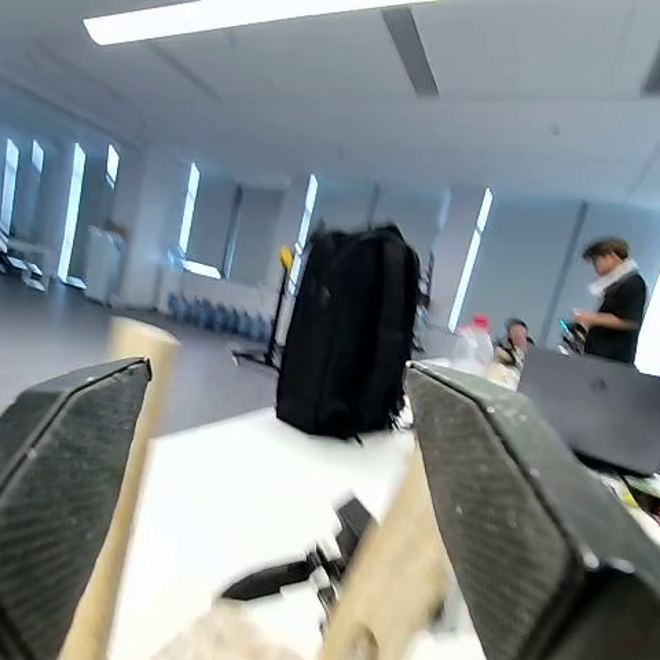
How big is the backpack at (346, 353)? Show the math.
True span ≈ 40.4 cm
Edges: (334, 434), (366, 232)
Span in pixels = sqrt((366 - 334)^2 + (434 - 232)^2) = 205 px
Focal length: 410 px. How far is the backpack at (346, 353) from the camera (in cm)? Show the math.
Depth = focal length * true span / span in pixels = 410 * 40.4 / 205 = 80.8 cm
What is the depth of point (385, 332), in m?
0.82
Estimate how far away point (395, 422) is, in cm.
100.2
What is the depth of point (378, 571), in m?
0.23
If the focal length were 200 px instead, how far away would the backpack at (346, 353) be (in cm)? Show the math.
Depth = focal length * true span / span in pixels = 200 * 40.4 / 205 = 39.4 cm
